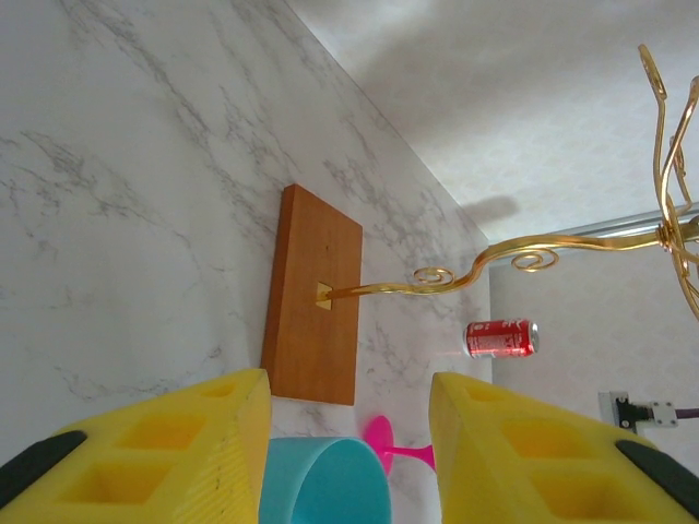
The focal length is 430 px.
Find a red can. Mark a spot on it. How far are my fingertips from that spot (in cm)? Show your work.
Where the fingertips would meet: at (352, 393), depth ≈ 9.5 cm
Red can: at (501, 340), depth ≈ 71.9 cm
Ahead = object depth - fingertip depth = 71.9 - 9.5 = 62.4 cm
Right of the fingertips ≈ 25.8 cm
Down from the fingertips ≈ 10.5 cm
Straight-line distance = sqrt(ahead^2 + right^2 + down^2) = sqrt(62.4^2 + 25.8^2 + 10.5^2) = 68.3 cm
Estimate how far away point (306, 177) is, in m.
0.494
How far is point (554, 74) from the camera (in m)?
0.568
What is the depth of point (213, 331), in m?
0.357
